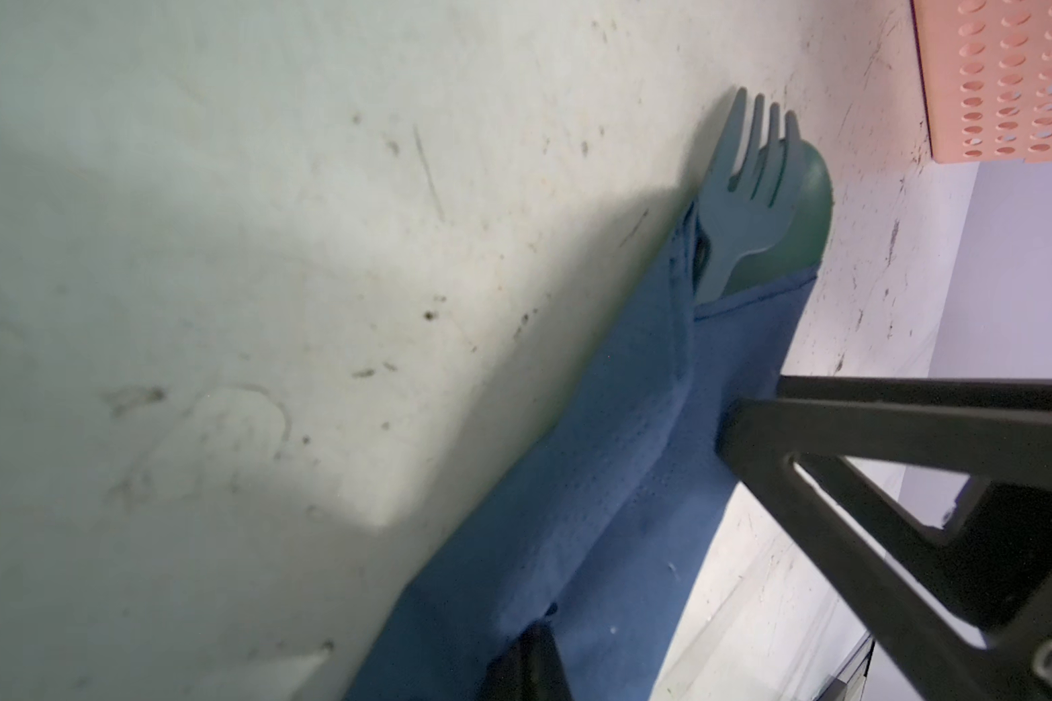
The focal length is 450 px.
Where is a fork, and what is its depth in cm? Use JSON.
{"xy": [747, 203], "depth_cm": 11.1}
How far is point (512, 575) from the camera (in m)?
0.08
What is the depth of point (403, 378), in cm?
7.2
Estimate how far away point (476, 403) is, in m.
0.08
